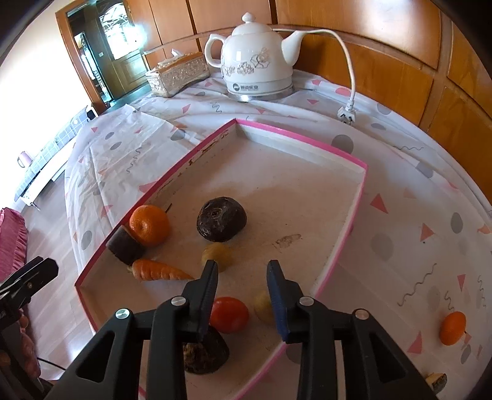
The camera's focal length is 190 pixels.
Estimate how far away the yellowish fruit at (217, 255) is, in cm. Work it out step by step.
True size ≈ 2.7 cm
Endpoints: (203, 251), (232, 261)
Size in the image = √((232 - 203)² + (261 - 251)²) = 31 px
Depth = focal length · true size / size in the image = 190 · 2.7 / 31 = 16.5 cm
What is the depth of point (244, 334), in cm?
12.8
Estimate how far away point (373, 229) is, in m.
0.163
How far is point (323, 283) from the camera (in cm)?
11.6
